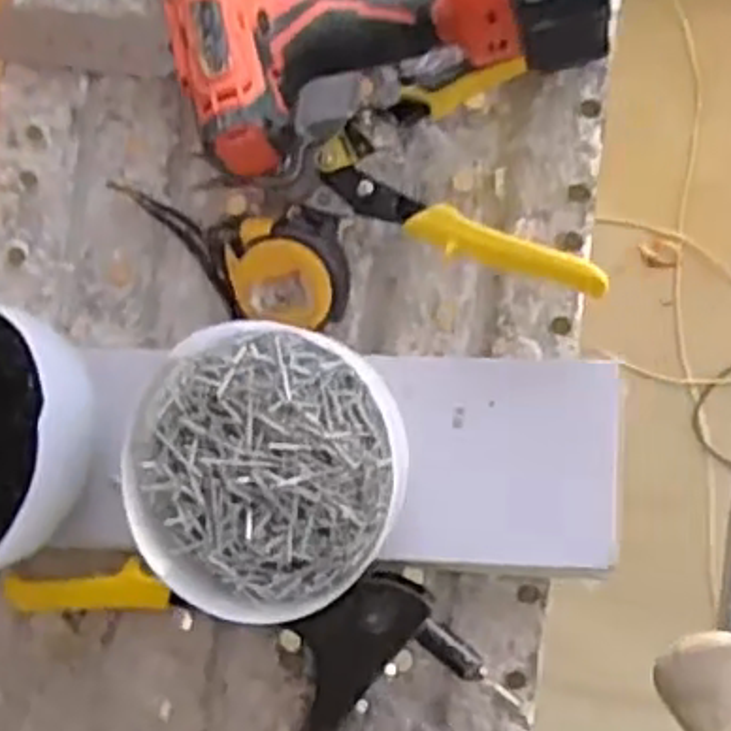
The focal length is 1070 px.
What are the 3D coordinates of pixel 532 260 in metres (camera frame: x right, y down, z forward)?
(0.089, -0.057, 0.578)

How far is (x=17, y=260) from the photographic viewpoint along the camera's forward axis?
0.668m

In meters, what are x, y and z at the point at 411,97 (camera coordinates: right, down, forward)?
(0.026, -0.154, 0.612)

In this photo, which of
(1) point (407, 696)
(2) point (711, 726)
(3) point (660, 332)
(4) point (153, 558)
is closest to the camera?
(4) point (153, 558)

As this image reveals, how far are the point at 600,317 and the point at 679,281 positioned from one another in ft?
0.574

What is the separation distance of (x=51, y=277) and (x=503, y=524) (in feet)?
1.043

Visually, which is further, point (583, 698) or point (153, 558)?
point (583, 698)

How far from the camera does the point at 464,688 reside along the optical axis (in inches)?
25.05

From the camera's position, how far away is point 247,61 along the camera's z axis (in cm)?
57.1

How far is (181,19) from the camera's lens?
587 millimetres

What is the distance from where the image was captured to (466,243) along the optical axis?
0.589 meters

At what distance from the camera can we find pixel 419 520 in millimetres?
613

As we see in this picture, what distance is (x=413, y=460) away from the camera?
615 mm

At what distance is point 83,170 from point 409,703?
38.1 centimetres

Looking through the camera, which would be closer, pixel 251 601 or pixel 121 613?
pixel 251 601

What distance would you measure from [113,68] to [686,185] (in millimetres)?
1826

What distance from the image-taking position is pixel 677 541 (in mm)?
2261

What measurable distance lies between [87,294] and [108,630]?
0.683 feet

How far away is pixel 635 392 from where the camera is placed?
2272mm

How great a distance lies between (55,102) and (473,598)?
15.72 inches

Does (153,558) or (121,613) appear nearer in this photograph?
(153,558)

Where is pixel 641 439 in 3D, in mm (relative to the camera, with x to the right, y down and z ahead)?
(582, 156, 2290)

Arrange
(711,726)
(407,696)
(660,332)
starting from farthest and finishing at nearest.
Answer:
(660,332) → (711,726) → (407,696)
